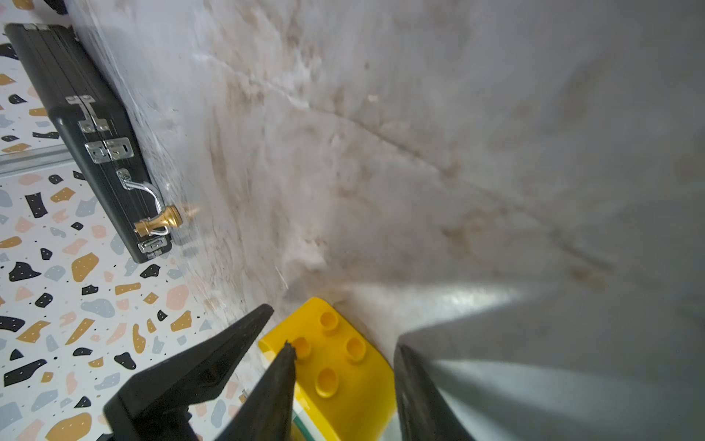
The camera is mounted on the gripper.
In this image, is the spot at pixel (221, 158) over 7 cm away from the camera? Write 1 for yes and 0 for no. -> 1
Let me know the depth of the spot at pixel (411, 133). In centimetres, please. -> Close to 5.9 cm.
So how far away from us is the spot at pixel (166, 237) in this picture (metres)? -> It's roughly 0.468 m from the lens.
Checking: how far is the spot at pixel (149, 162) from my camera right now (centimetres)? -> Somewhere near 32.9 cm.
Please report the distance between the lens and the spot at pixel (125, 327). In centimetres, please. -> I'd say 60.9 cm.
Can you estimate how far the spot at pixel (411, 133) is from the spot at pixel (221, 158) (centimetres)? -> 12.8 cm or so.
